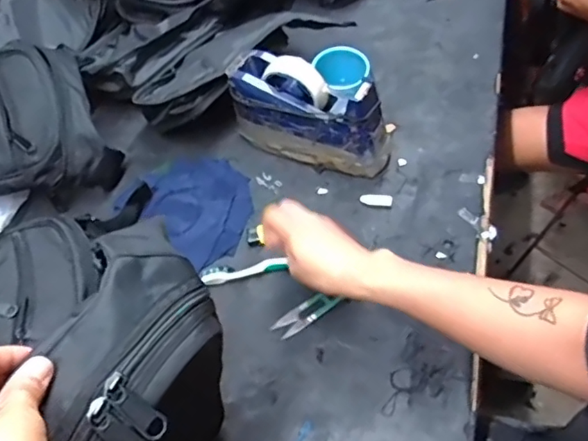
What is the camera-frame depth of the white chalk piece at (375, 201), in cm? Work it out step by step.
Edges: (359, 200), (393, 201)
Physical size parallel to the image plane ~ 4.1 cm
Apparent size = sqrt((393 - 359)**2 + (201 - 200)**2) = 34 px
Focal length ~ 530 px
Depth = focal length * physical size / apparent size = 530 * 4.1 / 34 = 63.9 cm
